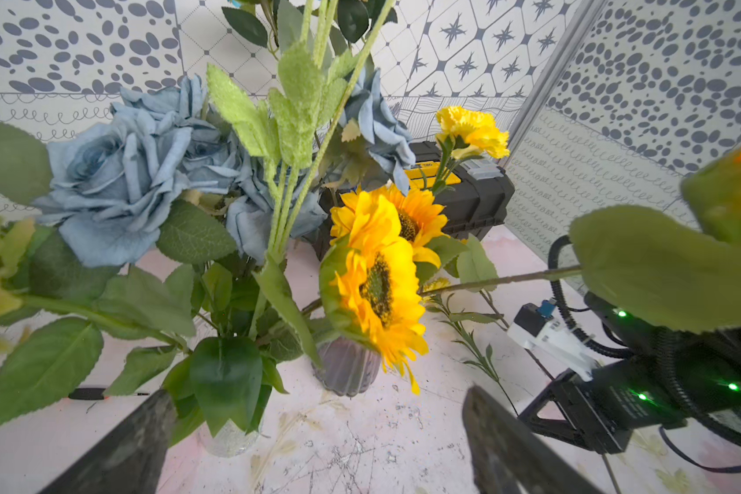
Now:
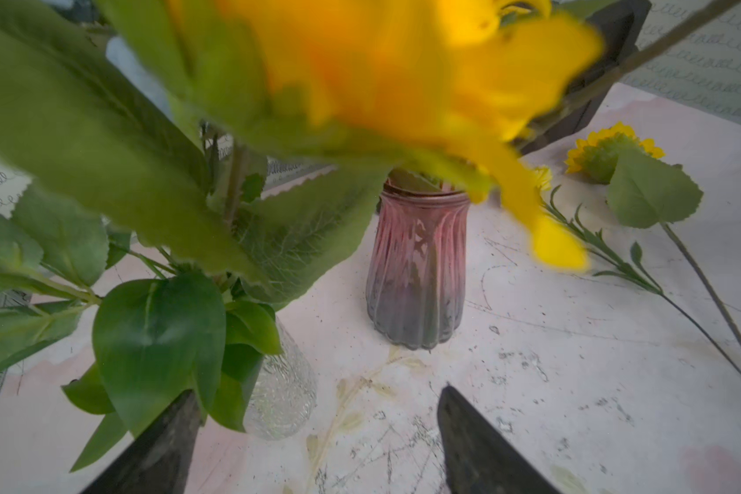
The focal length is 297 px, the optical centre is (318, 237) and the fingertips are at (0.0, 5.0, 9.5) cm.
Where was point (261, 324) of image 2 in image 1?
[271, 372]
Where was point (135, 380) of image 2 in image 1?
[214, 399]
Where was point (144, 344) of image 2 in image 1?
[218, 379]
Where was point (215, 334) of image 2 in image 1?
[256, 378]
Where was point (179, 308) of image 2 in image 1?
[237, 359]
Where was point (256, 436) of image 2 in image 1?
[209, 453]
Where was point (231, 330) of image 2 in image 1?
[263, 375]
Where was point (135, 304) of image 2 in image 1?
[214, 354]
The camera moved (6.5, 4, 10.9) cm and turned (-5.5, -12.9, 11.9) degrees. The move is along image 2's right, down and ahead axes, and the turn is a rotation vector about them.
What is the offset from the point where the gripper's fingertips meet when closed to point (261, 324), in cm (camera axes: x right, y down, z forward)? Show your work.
Match in image 1: (271, 372)
Lens distortion: small
Corrected for the turn = (271, 372) rotated by (5.5, 12.9, -11.9) degrees = (363, 339)
Parallax in x = 363 − 261 = 102 px
Pixels from centre = 363 − 318 = 45 px
Depth = (focal length × move right − pixels from centre × move ahead) / parallax = (297 × 6.5 − 45 × 10.9) / 102 = (1930.5 − 490.5) / 102 = 1440 / 102 = 14.1 cm
Right of the camera ≈ -2.7 cm
Down from the camera ≈ 3.9 cm
Offset = (right, down, depth) − fingertips = (-2.7, 3.9, 14.1) − (0.0, 5.0, 9.5) = (-2.7, -1.1, 4.6) cm
If I closed now, would that point be between the fingertips? no
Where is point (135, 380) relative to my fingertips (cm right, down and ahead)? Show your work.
Match in image 1: (214, 399)
Lens distortion: small
Corrected for the turn = (214, 399) rotated by (5.5, 12.9, -11.9) degrees = (317, 368)
Parallax in x = 317 − 135 = 182 px
Pixels from centre = 317 − 318 = -1 px
Depth = (focal length × move right − pixels from centre × move ahead) / parallax = (297 × 6.5 − (-1) × 10.9) / 182 = (1930.5 − (-10.9)) / 182 = 1941.4 / 182 = 10.7 cm
Right of the camera ≈ -6.6 cm
Down from the camera ≈ 4.8 cm
Offset = (right, down, depth) − fingertips = (-6.6, 4.8, 10.7) − (0.0, 5.0, 9.5) = (-6.6, -0.2, 1.2) cm
If I closed now, would that point be between the fingertips? no
